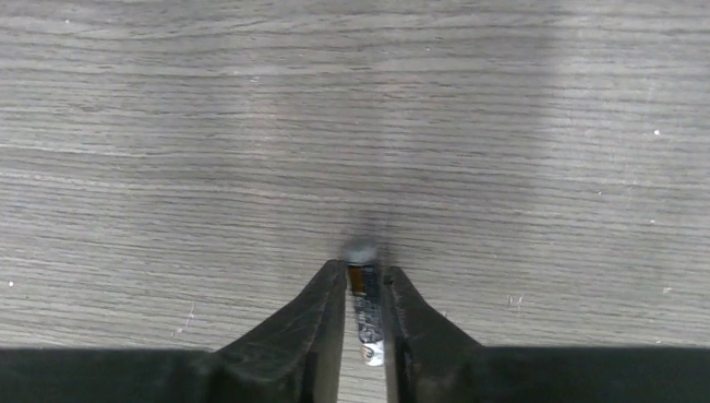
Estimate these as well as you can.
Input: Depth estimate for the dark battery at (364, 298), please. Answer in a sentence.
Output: The estimated depth of the dark battery at (364, 298) from the camera is 0.151 m.
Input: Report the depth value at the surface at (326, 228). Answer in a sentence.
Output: The distance between the lens and the surface at (326, 228) is 0.151 m.
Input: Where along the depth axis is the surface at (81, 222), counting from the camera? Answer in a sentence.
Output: Looking through the camera, the surface at (81, 222) is about 0.166 m away.
